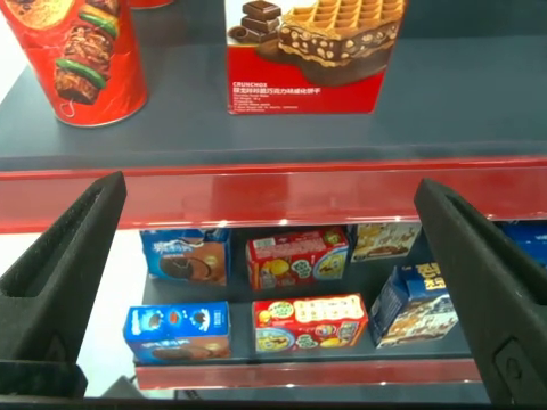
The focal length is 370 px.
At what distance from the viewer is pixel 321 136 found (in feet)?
0.787

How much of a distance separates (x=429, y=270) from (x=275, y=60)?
34.0 cm

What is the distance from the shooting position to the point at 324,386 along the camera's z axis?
0.562m

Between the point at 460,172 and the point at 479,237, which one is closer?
the point at 479,237

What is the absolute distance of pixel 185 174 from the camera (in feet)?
0.710

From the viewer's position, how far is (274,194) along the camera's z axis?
0.229 m

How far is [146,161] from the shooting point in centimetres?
22.0

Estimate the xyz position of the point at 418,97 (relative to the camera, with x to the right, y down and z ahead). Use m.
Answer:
(0.102, -0.076, 0.273)

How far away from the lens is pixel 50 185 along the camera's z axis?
21.0cm

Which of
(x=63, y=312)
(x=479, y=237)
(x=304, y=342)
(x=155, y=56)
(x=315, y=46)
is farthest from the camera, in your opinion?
(x=304, y=342)

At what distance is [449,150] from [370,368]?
39.2 centimetres

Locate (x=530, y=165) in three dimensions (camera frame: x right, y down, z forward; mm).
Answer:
(156, -24, 240)

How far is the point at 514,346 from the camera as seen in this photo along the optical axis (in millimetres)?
82

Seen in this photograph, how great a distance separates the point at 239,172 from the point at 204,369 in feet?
1.203

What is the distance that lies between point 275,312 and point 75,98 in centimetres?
34.0

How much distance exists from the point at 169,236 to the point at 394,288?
0.299 metres

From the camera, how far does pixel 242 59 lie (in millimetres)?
217

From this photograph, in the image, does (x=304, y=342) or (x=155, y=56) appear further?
(x=304, y=342)

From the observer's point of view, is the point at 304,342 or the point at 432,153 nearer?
the point at 432,153

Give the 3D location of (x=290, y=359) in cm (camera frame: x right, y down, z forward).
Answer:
(2.1, 20.8, 50.0)

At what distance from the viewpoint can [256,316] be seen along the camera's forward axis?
461 mm

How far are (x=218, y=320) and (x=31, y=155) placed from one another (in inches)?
12.14

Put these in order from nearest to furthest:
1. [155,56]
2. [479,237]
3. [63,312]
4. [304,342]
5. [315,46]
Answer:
[63,312]
[479,237]
[315,46]
[155,56]
[304,342]
